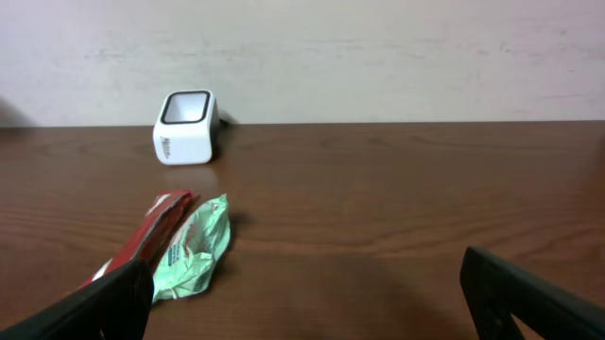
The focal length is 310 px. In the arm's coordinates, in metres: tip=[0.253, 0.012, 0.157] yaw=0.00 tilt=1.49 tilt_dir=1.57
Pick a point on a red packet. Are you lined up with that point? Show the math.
Red packet: at (142, 246)
Going straight down, the gripper lands: below the image
Error right in the image ≈ -0.158 m
Error up in the image ≈ 0.155 m
Image right, in the arm's axes = (cos(yaw), sin(yaw)) = (cos(0.00), sin(0.00)) = (1.000, 0.000)
Image up, in the arm's axes = (-sin(yaw), cos(yaw)) = (0.000, 1.000)
Move = error right · image right + error up · image up = -0.158 · (1.000, 0.000) + 0.155 · (0.000, 1.000) = (-0.158, 0.155) m
New position = tip + move = (0.253, 0.012) + (-0.158, 0.155) = (0.095, 0.167) m
Length of the move = √((-0.158)² + 0.155²) = 0.221 m
Lined up (within 0.02 m)? 0.221 ≥ 0.02, so no
